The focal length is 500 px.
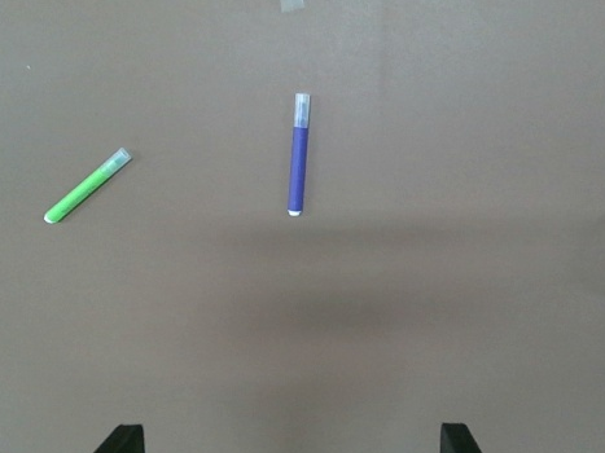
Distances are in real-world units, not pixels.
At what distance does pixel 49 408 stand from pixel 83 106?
0.406 metres

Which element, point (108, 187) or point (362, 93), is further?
point (108, 187)

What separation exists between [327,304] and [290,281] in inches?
2.00

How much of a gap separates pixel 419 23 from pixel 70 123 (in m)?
0.399

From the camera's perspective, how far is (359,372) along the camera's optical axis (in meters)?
0.603

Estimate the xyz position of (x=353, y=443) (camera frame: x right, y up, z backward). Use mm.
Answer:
(65, -277, -627)

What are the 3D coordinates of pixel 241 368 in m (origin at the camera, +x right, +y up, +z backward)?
(-0.076, -0.178, -0.625)

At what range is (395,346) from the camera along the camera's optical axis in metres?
0.589

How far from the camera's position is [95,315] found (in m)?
0.638

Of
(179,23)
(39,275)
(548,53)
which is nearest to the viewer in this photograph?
(548,53)

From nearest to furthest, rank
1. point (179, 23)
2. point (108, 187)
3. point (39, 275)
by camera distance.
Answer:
point (179, 23)
point (108, 187)
point (39, 275)

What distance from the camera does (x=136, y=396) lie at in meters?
0.657

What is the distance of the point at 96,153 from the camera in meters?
0.590

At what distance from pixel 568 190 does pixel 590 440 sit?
31.2 centimetres

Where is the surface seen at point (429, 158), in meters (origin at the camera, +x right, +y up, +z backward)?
(0.137, 0.073, -0.536)

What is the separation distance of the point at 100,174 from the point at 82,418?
0.339 m

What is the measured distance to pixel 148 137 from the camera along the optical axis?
1.893ft

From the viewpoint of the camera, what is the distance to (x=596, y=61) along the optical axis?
492 mm

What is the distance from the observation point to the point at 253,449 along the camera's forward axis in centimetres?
65.0

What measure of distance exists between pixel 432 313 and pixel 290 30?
348 mm

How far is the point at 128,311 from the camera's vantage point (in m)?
0.630

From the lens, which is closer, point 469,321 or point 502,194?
point 502,194
